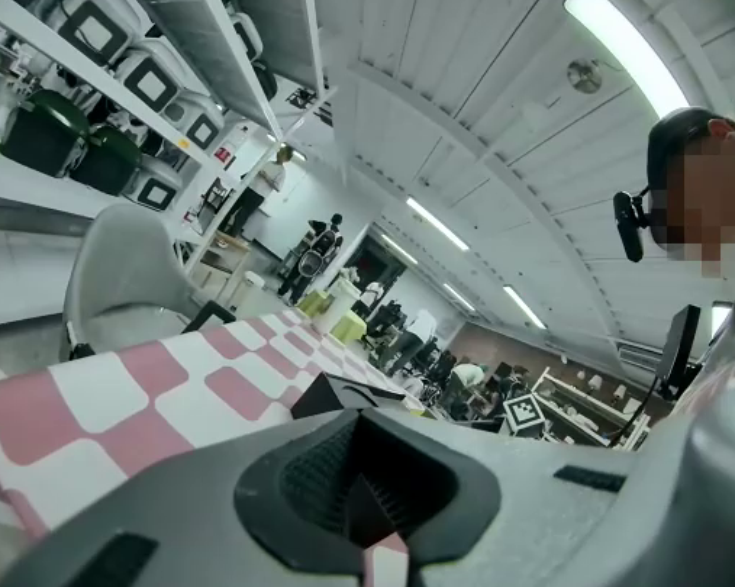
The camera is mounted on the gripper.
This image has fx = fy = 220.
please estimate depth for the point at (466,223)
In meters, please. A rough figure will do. 3.6 m
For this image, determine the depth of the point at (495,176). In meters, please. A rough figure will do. 2.0 m
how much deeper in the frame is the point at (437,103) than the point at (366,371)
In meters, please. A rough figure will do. 1.2 m
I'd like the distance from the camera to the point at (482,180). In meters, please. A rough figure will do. 2.5 m
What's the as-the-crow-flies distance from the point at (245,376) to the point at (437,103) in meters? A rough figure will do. 2.8 m
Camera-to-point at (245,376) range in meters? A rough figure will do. 0.3 m
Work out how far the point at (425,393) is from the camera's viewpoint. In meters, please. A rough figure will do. 3.8 m
